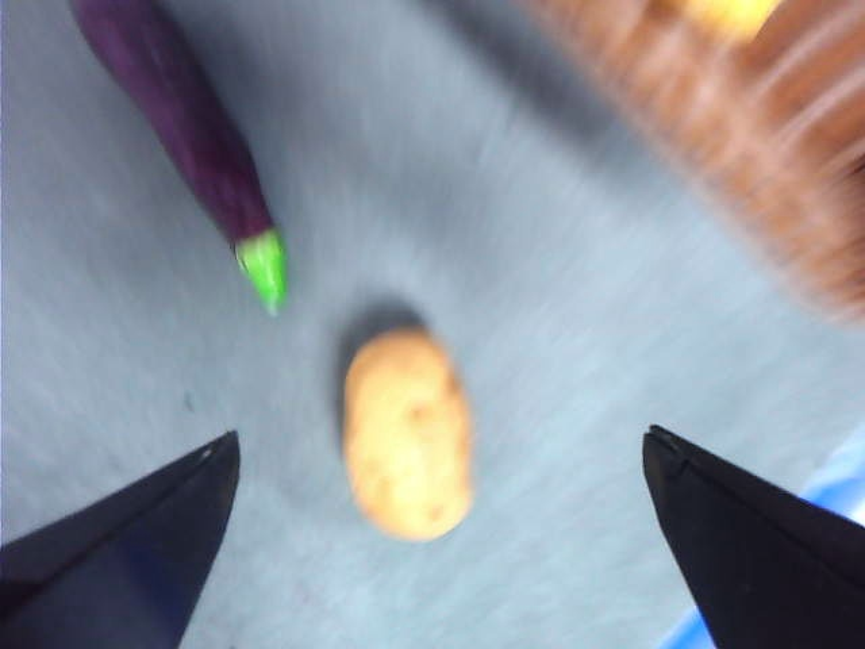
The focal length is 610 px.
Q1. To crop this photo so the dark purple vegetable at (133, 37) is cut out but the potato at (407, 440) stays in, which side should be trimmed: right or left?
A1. left

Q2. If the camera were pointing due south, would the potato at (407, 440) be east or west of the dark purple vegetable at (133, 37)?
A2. west

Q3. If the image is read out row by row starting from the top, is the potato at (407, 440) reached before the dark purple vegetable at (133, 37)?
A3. no

